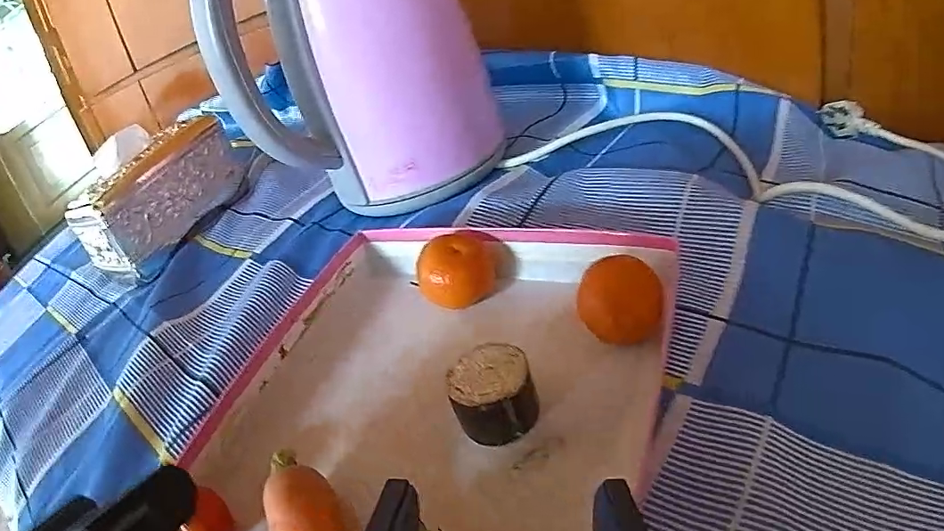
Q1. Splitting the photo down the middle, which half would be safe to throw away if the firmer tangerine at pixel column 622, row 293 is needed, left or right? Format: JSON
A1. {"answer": "left"}

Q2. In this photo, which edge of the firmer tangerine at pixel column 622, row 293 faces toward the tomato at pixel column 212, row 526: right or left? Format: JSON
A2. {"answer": "left"}

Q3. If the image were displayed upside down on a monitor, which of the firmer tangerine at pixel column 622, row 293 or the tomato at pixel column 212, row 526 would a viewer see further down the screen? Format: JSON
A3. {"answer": "the firmer tangerine"}

